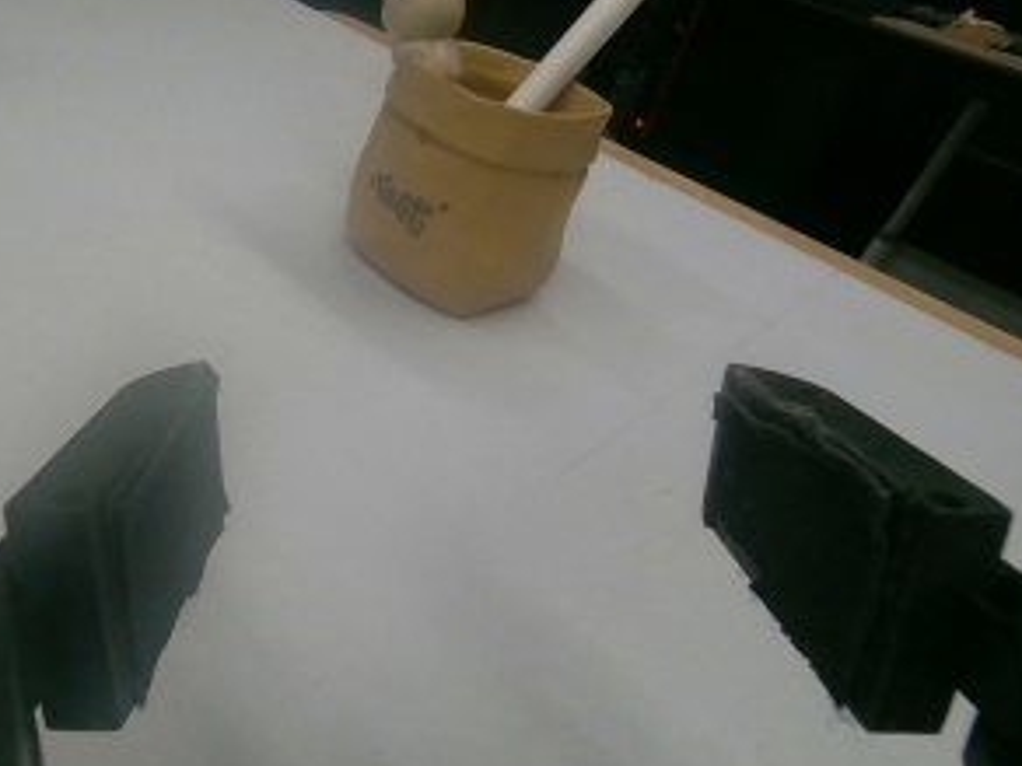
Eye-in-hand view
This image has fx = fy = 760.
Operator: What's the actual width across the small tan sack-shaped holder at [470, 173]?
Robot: 7.6 cm
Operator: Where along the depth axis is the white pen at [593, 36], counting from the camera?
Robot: 24.9 cm.
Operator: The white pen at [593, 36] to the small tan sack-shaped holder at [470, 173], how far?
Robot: Looks like 6.1 cm.
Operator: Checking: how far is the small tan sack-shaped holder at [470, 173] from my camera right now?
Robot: Around 24.6 cm.
